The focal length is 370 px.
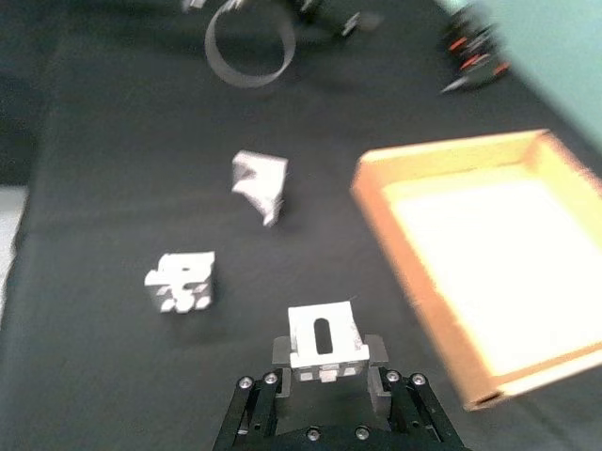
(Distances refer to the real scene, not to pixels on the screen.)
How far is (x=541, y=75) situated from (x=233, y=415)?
0.950 m

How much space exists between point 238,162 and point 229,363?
6.00 inches

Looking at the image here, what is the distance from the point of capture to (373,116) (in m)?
0.414

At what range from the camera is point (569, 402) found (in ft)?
0.818

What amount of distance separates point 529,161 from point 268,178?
0.282 metres

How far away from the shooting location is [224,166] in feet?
1.100

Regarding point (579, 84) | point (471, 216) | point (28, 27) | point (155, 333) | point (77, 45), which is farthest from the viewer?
point (28, 27)

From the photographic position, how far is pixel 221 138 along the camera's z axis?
0.357m

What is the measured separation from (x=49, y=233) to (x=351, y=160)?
263 mm

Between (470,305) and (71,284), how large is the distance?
0.949 ft

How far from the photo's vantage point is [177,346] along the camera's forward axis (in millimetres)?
236

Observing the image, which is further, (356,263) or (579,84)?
(579,84)

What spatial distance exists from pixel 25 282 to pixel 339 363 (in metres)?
0.227

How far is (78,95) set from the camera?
0.368 metres

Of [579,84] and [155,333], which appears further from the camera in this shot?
[579,84]

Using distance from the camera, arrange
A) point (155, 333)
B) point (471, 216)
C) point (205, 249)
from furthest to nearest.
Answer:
point (471, 216), point (205, 249), point (155, 333)

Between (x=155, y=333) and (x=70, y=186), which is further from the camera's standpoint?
(x=70, y=186)

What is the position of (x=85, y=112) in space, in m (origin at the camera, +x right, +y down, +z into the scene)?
(-0.207, -0.110, 0.354)

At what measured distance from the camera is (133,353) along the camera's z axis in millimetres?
230

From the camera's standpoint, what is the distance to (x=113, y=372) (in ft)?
0.728

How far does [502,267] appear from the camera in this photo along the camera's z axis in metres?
0.309

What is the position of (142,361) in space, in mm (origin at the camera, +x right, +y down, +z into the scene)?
(-98, 84, 228)

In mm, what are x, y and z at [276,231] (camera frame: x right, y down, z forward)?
(-19, 4, 300)
